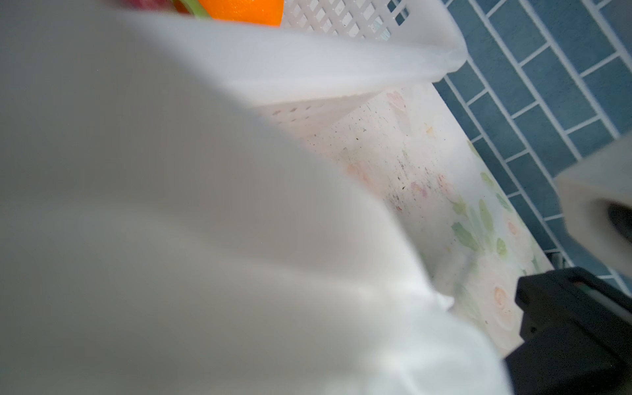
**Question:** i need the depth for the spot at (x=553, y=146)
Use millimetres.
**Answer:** about 373 mm

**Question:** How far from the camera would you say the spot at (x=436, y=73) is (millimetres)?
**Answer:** about 108 mm

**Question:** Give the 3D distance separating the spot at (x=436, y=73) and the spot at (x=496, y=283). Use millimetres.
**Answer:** about 283 mm

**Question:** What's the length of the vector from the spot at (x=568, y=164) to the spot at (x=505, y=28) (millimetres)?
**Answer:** about 233 mm

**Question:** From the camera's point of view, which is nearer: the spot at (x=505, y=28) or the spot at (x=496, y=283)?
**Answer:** the spot at (x=496, y=283)

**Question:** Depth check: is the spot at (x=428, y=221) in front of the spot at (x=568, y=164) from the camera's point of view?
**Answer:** yes

